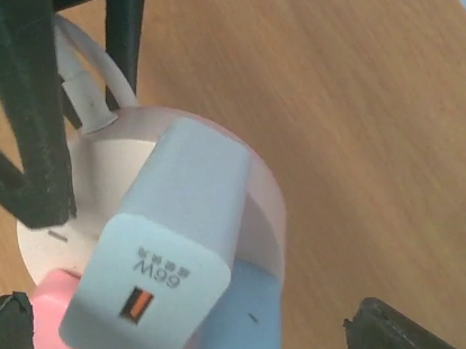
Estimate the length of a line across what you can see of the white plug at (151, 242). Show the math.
Actual size ~ 2.5 cm
Endpoints: (109, 221), (229, 281)
Apparent size = sqrt((229 - 109)**2 + (281 - 221)**2) = 134 px
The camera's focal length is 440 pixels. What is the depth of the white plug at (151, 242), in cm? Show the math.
Distance = focal length * actual size / apparent size = 440 * 2.5 / 134 = 8.2 cm
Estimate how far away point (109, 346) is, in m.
0.102
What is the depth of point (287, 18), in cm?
42.0
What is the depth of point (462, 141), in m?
0.408
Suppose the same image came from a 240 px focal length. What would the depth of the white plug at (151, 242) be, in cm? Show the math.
Distance = focal length * actual size / apparent size = 240 * 2.5 / 134 = 4.5 cm
